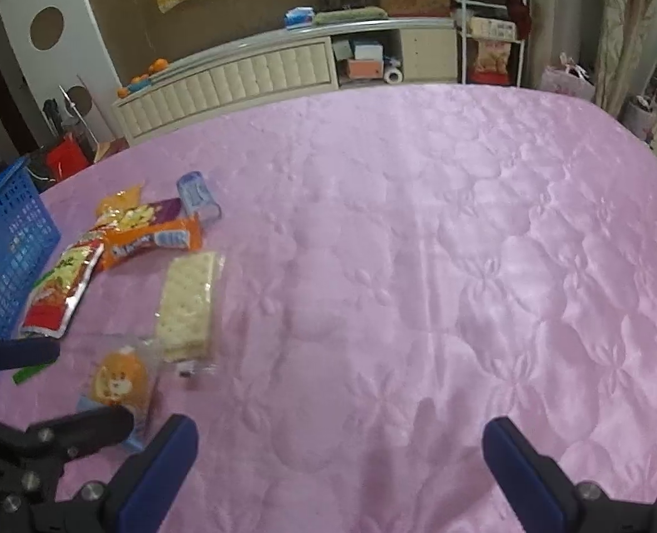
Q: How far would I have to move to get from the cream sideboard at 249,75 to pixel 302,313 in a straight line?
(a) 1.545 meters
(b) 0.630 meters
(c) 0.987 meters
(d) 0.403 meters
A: a
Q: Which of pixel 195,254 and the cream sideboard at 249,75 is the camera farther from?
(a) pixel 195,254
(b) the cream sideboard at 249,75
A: b
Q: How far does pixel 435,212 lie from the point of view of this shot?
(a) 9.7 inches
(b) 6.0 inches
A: a
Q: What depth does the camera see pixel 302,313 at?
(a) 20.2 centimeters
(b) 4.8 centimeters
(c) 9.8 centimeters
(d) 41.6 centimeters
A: a
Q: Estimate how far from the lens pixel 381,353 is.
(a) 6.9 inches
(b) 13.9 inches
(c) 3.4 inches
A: a
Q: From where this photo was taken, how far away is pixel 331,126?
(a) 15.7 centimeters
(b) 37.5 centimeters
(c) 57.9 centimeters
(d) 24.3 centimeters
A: b
